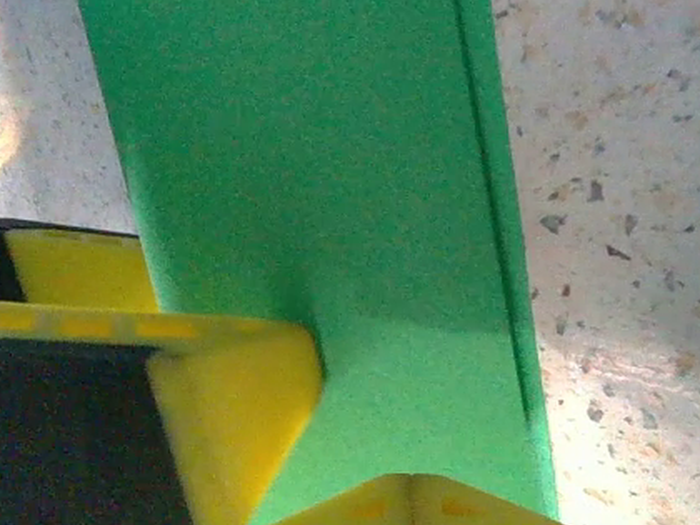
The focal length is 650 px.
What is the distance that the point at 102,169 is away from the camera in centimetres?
24.3

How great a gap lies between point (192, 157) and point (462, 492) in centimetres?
8.9

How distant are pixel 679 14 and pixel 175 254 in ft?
0.358

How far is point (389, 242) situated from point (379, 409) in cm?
3.4

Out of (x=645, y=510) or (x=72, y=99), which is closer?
(x=645, y=510)

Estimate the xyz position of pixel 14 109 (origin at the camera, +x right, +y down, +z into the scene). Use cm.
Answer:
(-14.6, -6.7, 29.6)

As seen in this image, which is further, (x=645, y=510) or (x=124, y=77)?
(x=124, y=77)

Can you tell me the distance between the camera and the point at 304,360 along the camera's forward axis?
12.6cm

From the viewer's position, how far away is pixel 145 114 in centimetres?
14.2

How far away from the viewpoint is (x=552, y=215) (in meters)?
0.106

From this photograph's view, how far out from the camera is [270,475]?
0.112 metres

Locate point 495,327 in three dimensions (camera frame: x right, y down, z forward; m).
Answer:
(0.026, 0.012, 0.115)

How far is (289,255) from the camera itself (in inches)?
5.16

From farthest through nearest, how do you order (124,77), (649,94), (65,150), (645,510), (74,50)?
(65,150)
(74,50)
(124,77)
(645,510)
(649,94)

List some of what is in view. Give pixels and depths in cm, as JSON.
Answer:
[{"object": "green paper", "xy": [302, 112], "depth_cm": 12.1}]

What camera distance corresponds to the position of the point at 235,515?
103 mm

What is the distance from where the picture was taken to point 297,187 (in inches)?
4.96

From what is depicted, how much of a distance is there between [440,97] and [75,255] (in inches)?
4.23
